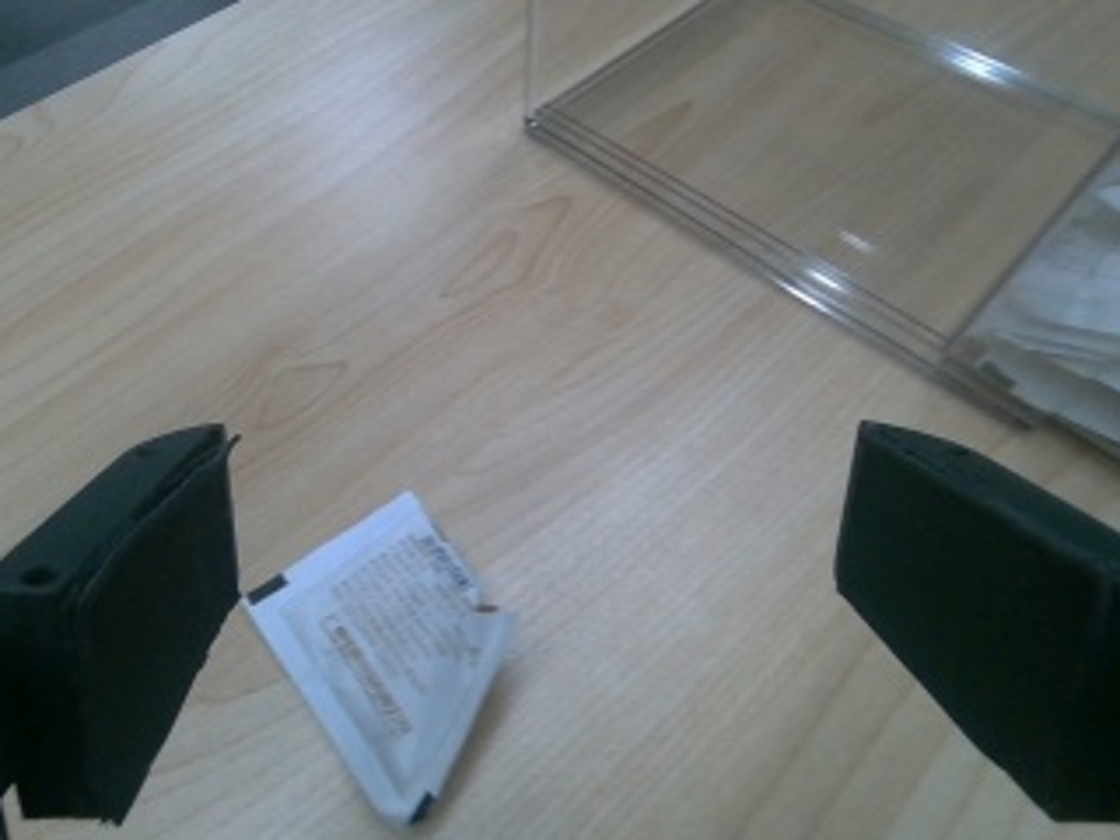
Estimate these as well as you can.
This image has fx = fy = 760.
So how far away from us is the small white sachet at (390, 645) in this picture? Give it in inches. about 6.8 inches
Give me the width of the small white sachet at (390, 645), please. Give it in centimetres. about 4.4 centimetres
